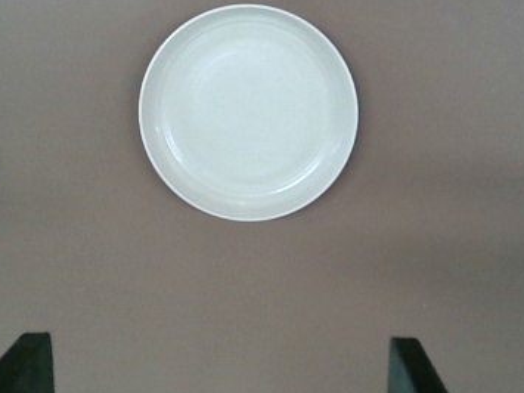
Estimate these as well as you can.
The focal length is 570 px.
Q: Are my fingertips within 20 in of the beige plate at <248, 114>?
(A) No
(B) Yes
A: (B) Yes
